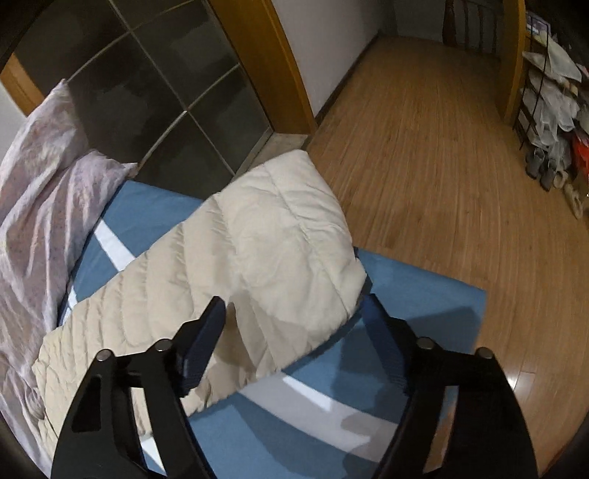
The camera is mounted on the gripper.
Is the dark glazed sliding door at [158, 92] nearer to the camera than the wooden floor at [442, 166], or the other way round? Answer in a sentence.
The closer one is the dark glazed sliding door.
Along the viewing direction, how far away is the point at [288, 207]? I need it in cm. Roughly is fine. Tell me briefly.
15 cm.
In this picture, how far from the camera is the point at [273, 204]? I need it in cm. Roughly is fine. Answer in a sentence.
I'd estimate 16 cm.
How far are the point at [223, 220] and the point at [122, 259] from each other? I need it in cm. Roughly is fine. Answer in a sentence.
That's roughly 20 cm.
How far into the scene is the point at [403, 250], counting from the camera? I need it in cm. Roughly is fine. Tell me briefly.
About 88 cm.
